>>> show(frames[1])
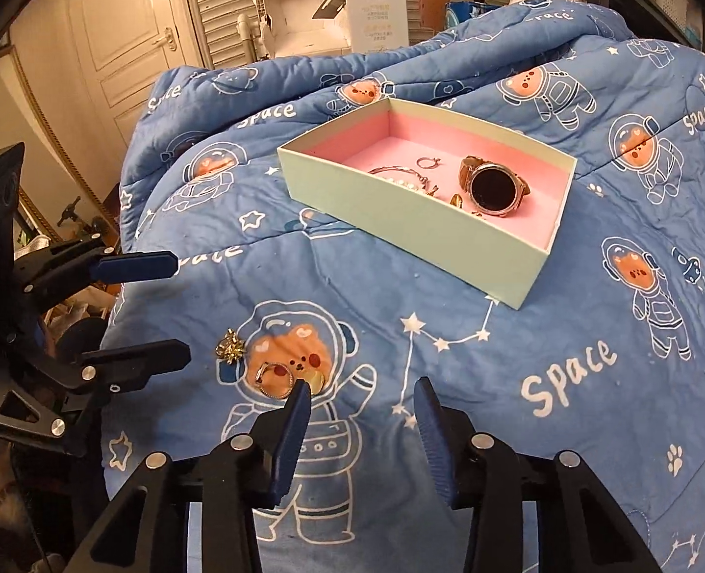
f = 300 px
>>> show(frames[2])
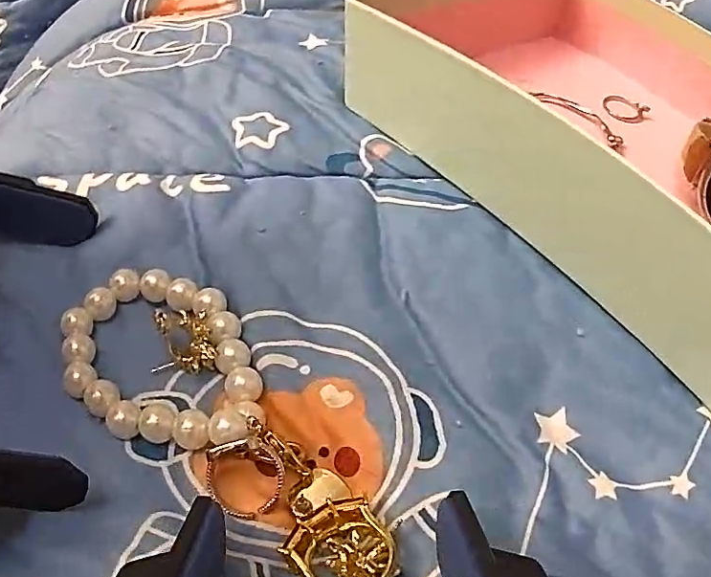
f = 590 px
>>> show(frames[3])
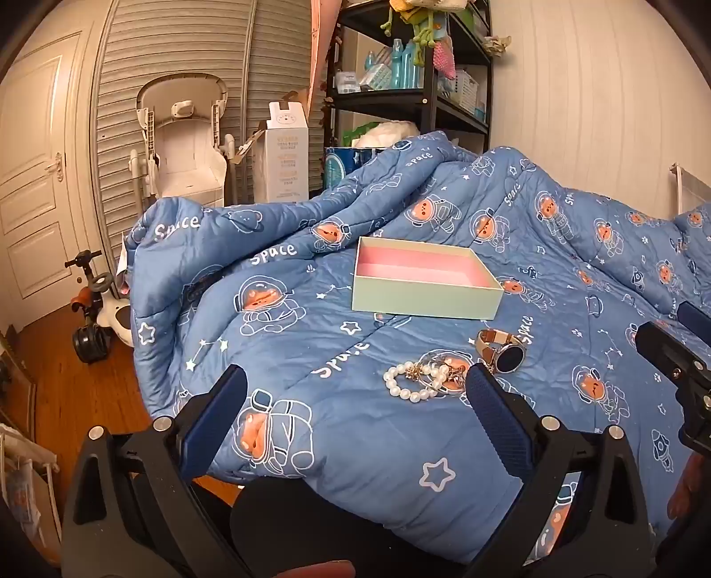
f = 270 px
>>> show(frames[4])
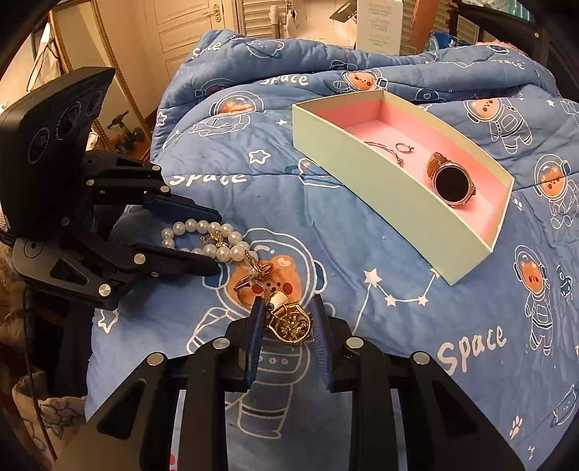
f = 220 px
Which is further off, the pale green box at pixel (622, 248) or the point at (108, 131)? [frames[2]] The point at (108, 131).
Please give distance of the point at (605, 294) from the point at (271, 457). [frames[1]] 21.7cm.
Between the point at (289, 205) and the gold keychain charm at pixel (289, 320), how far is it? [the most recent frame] 8.8cm.
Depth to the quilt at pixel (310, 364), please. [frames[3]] 25.0cm.
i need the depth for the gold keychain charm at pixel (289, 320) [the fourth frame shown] 11.8cm.
